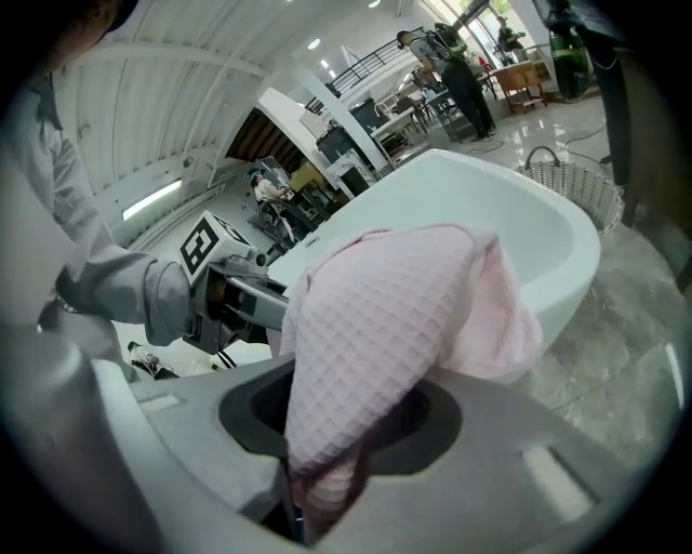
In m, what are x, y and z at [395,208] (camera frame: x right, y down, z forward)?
(0.235, -0.290, 0.676)

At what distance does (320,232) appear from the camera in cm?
85.5

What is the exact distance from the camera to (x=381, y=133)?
6.199 feet

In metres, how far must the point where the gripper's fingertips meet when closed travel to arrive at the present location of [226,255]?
0.160

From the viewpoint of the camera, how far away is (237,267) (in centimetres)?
17.3

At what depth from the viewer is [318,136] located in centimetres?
309.1

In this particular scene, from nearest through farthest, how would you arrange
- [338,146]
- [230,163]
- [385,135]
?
[385,135], [338,146], [230,163]

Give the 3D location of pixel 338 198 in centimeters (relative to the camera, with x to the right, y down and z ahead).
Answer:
(-5.9, -139.5, 287.0)

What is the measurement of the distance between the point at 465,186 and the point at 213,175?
14.474 feet

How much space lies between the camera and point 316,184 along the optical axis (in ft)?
8.730

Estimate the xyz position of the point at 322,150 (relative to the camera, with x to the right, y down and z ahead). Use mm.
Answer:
(-347, -2205, 2522)

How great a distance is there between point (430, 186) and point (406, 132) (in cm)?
240.3

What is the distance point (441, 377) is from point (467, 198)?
19.58 inches

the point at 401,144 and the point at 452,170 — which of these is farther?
the point at 401,144

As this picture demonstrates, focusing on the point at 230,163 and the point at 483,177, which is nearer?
the point at 483,177

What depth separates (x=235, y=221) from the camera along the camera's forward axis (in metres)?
3.829

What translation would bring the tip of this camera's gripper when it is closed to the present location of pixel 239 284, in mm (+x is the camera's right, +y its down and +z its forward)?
(-97, -43, 43)

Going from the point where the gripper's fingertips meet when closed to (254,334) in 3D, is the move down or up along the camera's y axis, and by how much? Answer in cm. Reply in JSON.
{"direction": "down", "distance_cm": 2.6}

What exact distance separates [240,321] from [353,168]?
2.458 metres

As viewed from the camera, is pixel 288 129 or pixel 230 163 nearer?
pixel 288 129

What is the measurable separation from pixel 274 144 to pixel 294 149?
0.583 metres

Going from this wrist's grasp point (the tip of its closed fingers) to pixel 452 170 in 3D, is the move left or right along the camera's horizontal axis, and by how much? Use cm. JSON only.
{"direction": "right", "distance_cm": 34.9}

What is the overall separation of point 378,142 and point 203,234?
2847 mm

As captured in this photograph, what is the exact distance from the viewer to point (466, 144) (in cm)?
153.4

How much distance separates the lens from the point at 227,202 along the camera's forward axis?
3.788 m

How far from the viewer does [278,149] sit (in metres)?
3.329

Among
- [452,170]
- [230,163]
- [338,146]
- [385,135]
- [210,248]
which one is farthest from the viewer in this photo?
[230,163]
